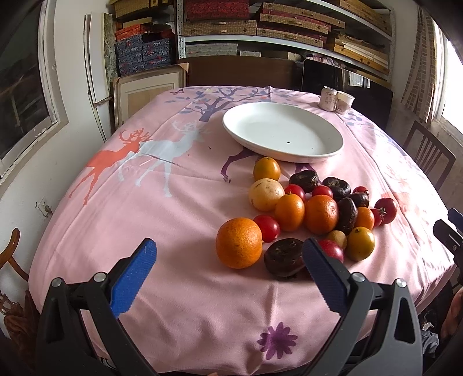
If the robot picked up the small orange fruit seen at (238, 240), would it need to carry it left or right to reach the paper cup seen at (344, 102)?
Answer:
right
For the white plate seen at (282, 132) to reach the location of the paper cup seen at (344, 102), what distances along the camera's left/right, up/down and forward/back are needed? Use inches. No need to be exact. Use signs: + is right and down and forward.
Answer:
12, -8, 6
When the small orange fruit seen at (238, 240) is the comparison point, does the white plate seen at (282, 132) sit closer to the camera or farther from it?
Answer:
farther
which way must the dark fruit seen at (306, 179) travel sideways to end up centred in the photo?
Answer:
left
